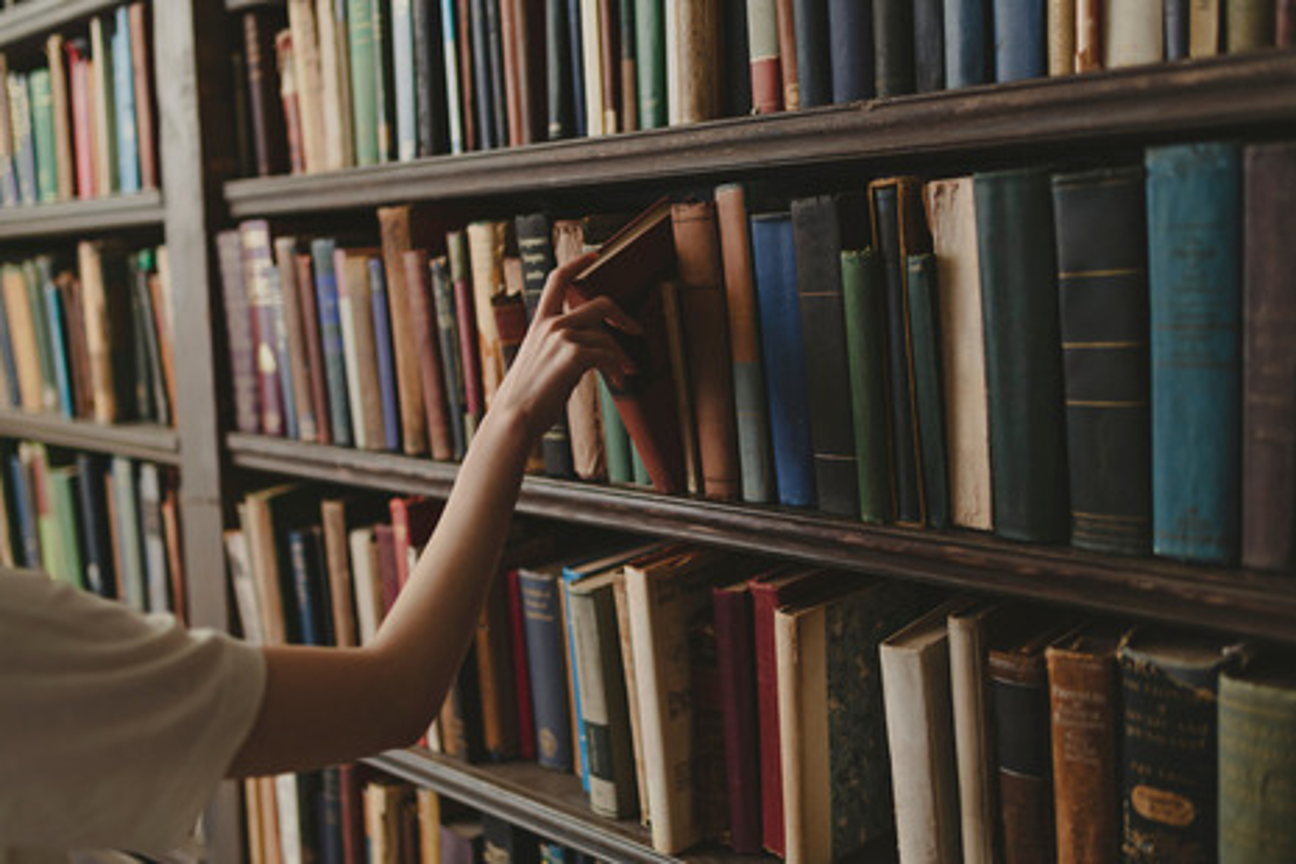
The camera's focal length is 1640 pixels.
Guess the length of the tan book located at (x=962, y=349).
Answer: Approximately 22 cm
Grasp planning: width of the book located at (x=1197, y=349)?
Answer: Approximately 5 cm
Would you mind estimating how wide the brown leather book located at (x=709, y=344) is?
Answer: Approximately 3 cm
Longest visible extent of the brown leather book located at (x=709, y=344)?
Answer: Approximately 20 cm
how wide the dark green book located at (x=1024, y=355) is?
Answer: Approximately 4 cm
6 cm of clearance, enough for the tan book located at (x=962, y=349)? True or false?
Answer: True
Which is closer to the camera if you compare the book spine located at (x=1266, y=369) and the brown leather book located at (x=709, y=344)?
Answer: The book spine
